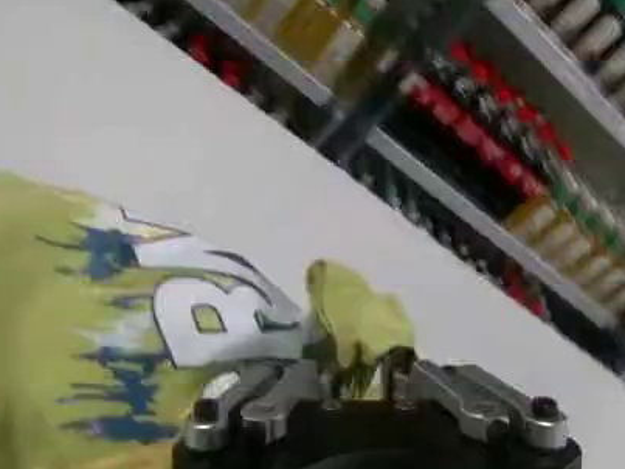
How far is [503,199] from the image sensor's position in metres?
1.20

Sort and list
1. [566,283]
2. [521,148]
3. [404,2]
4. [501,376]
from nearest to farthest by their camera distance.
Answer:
[501,376]
[404,2]
[521,148]
[566,283]

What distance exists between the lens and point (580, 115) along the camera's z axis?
138.4cm

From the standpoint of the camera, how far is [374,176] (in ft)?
4.38

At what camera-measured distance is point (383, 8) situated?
3.270 ft

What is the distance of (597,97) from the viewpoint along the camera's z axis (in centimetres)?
105.7

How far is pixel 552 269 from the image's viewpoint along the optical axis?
50.37 inches

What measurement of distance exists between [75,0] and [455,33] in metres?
0.66

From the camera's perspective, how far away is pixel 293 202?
456 millimetres

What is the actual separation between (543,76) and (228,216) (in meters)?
1.21

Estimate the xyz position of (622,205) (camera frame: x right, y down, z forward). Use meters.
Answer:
(0.960, -0.089, 1.544)

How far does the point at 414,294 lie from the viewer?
49.6 cm

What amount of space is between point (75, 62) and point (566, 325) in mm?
1511

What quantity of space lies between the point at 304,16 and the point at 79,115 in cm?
75.4

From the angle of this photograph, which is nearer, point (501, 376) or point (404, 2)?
point (501, 376)

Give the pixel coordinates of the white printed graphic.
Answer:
[203, 317]

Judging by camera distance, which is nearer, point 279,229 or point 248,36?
point 279,229

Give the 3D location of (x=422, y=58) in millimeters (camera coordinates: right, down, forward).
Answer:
(200, -318, 914)
